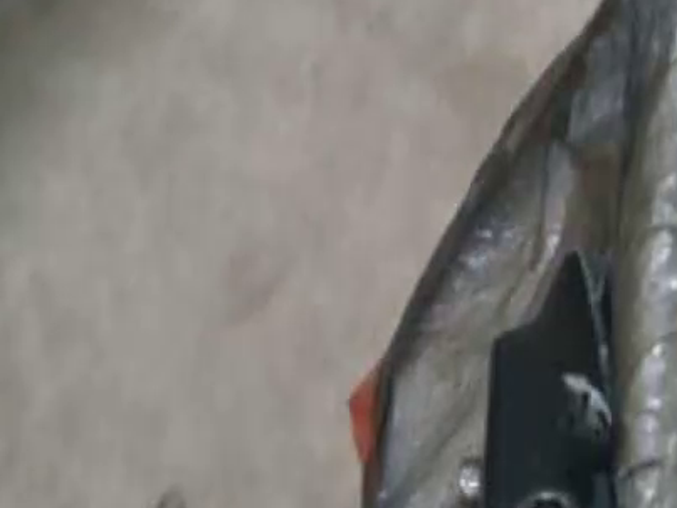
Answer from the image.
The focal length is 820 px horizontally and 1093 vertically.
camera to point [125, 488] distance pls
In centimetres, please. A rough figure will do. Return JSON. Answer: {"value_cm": 48}
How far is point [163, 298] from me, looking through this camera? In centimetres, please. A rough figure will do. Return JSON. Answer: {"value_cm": 53}
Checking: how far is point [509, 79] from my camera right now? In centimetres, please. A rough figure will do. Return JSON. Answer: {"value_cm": 59}
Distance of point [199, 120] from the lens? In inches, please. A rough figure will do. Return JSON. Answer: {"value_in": 23}
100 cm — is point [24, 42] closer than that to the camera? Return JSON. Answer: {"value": true}
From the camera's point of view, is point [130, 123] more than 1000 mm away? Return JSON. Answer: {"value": false}
